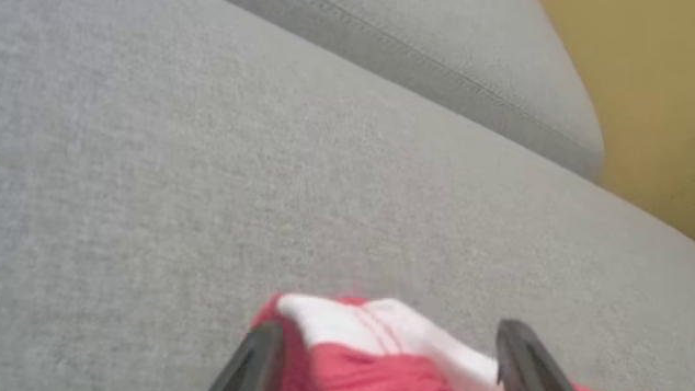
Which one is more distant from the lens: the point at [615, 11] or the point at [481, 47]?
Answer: Of the point at [615, 11] and the point at [481, 47], the one farther from the camera is the point at [615, 11].
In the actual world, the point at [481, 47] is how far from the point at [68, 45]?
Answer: distance from the point at [481, 47] to the point at [68, 45] is roughly 47.4 cm
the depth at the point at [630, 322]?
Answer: Measured from the camera, the point at [630, 322] is 30.8 cm away.
